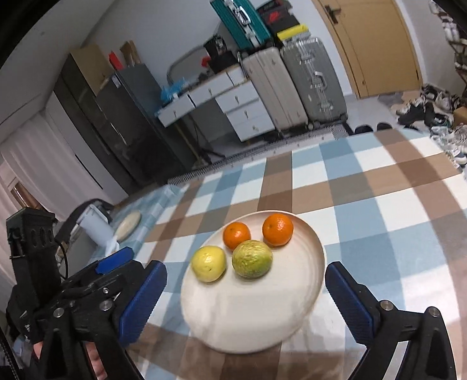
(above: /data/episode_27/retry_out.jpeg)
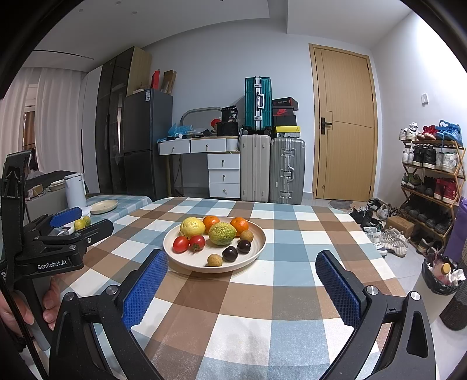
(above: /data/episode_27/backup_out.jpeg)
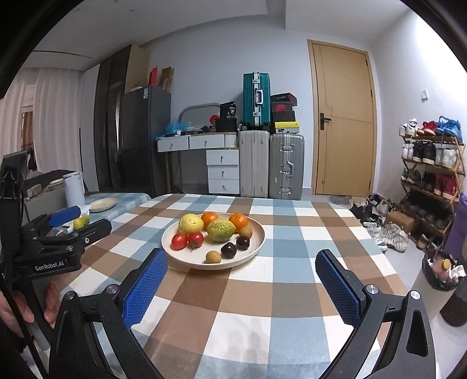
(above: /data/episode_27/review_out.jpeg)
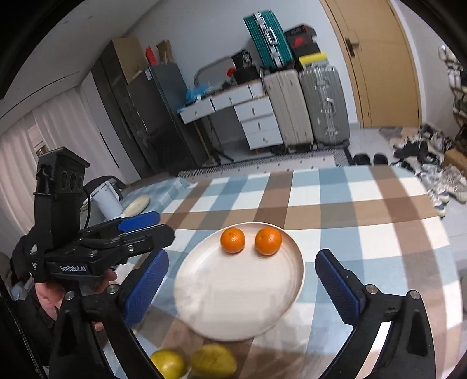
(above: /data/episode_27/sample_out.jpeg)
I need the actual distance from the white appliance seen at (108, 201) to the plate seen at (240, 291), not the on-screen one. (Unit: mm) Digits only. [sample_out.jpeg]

1065

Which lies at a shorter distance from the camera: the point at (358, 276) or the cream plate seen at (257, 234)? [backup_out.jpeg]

point at (358, 276)

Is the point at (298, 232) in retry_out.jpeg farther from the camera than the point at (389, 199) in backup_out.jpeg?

No

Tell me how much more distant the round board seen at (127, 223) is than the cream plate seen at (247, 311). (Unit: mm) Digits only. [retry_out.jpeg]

693

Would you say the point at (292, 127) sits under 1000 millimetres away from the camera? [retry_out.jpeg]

No

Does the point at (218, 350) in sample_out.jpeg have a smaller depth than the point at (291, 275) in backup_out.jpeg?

Yes

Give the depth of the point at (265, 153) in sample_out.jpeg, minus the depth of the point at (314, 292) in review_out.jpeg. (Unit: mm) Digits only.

1610

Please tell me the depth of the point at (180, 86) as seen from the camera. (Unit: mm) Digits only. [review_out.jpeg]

2039

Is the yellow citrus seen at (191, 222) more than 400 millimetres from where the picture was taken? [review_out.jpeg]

No

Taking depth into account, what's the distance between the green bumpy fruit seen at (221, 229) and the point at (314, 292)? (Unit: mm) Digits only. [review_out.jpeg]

193

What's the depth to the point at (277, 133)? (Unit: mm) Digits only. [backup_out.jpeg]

1753

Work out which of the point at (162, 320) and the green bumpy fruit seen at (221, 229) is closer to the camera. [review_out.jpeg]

point at (162, 320)

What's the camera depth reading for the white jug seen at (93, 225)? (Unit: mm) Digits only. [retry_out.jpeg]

887

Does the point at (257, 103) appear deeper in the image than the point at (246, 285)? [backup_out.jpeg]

Yes

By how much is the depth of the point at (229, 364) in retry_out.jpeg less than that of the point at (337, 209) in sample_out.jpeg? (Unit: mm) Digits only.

138

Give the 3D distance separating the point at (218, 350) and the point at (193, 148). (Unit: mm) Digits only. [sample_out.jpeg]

2119

